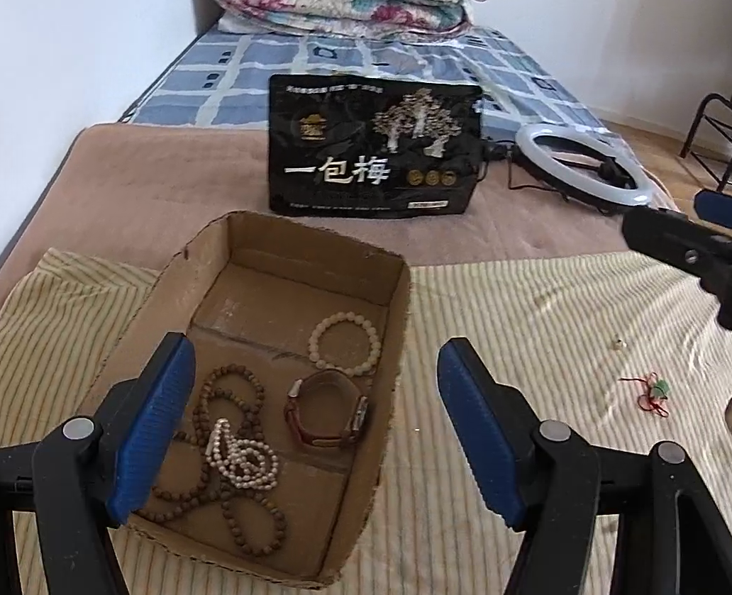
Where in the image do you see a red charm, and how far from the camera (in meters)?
(652, 393), 0.358 meters

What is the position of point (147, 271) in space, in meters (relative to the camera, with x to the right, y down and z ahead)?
(-0.203, -0.020, 0.372)

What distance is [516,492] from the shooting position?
0.233ft

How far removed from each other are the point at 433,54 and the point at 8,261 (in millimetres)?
1062

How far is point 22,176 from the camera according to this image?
14.91 inches

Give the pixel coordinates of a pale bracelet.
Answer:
[347,345]

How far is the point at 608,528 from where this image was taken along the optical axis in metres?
0.272

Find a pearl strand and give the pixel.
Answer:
(240, 460)

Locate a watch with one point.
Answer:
[329,410]

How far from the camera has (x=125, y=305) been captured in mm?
343

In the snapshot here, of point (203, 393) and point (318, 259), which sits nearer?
point (203, 393)

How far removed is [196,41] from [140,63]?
13.89 inches

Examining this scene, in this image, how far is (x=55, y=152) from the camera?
44.3 cm

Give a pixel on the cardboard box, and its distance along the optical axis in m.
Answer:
(400, 322), 0.322 m

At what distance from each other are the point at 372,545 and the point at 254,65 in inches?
34.75

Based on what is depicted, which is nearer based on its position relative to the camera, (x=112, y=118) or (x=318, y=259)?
(x=318, y=259)

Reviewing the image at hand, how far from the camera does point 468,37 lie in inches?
48.51

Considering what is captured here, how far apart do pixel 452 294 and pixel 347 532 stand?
0.253m

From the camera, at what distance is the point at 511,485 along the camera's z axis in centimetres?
7.3

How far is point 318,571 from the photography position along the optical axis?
236 mm

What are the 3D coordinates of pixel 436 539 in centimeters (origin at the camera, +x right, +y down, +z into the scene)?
(5.2, 16.6, 26.5)

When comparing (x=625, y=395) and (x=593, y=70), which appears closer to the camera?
(x=625, y=395)

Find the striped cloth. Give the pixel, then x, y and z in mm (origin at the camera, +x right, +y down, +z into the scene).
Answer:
[524,322], at (153, 27, 404)
